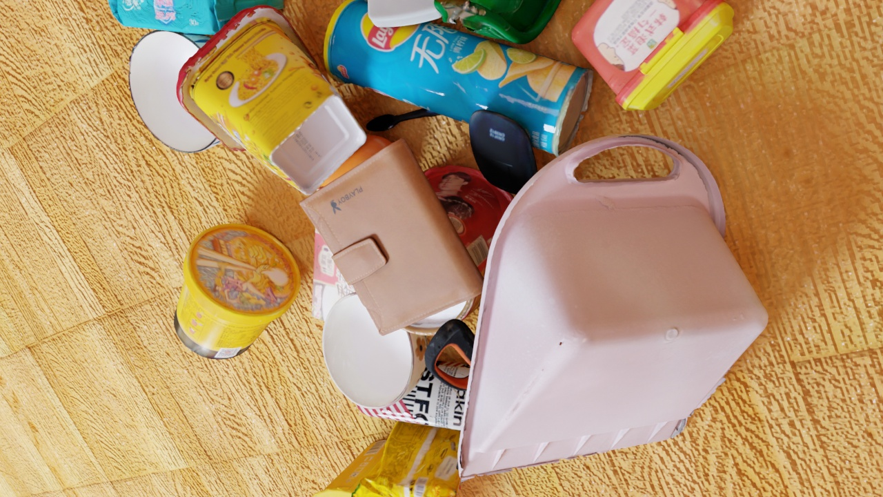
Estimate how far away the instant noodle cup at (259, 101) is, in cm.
54.2
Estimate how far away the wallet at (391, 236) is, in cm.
49.5
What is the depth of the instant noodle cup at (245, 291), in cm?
68.7
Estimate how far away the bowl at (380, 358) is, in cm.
62.5
